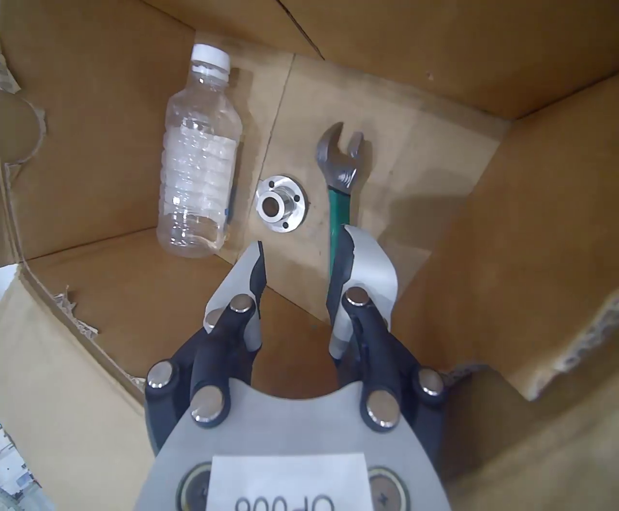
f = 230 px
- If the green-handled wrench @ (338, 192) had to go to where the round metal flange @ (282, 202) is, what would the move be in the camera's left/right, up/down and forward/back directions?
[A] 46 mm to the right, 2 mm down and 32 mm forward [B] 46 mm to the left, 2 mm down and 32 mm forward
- B
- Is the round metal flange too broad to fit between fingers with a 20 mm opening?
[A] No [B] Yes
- B
